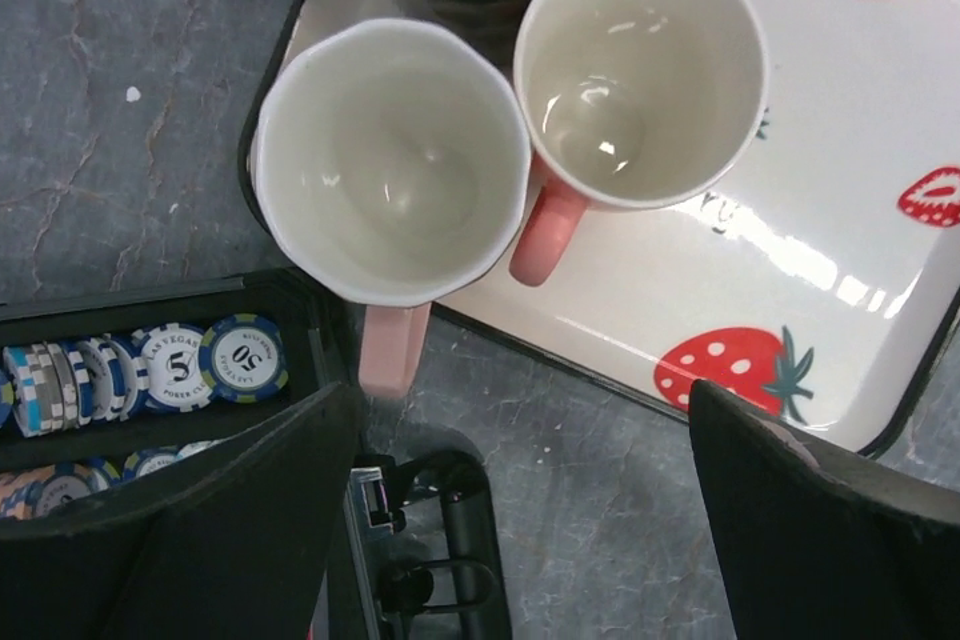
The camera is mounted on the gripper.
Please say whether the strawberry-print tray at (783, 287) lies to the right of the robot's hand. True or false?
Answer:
True
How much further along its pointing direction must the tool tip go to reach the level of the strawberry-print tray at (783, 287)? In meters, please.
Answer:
0.120 m
